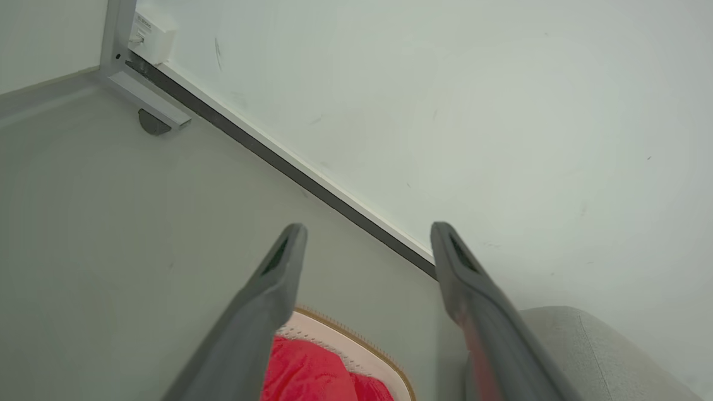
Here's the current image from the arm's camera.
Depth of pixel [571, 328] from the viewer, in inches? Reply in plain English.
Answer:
Maybe 22.2 inches.
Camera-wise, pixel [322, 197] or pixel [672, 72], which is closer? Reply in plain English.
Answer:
Pixel [672, 72] is the nearer one.
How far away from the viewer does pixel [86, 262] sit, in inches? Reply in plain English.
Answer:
Roughly 18.1 inches.
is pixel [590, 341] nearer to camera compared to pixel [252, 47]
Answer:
Yes.
